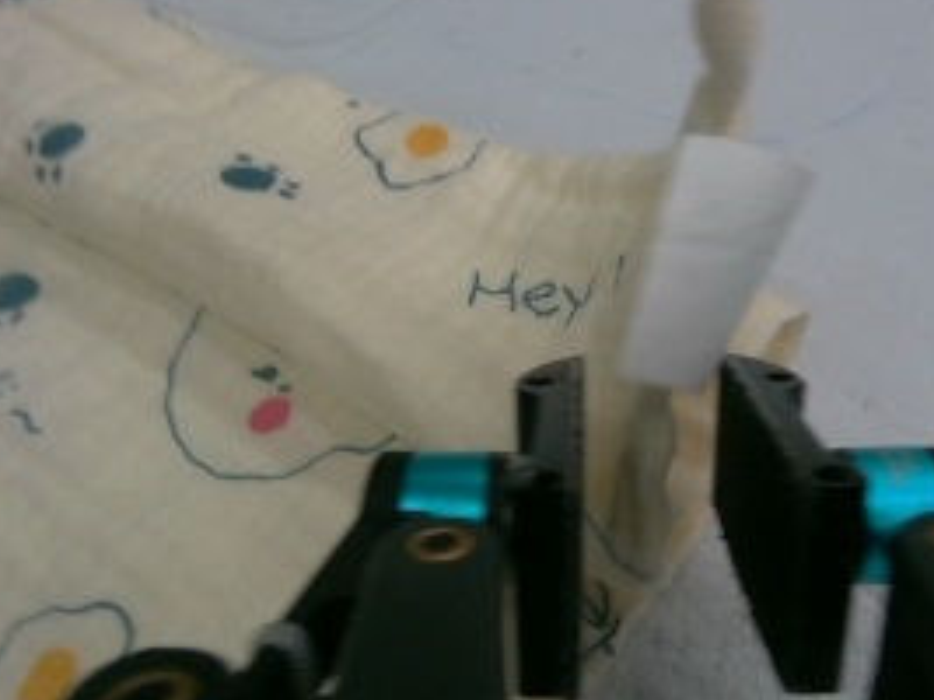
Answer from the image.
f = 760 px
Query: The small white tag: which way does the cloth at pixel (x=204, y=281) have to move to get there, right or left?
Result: right
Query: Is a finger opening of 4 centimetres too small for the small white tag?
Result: no
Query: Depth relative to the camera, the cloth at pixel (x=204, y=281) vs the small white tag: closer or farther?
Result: farther
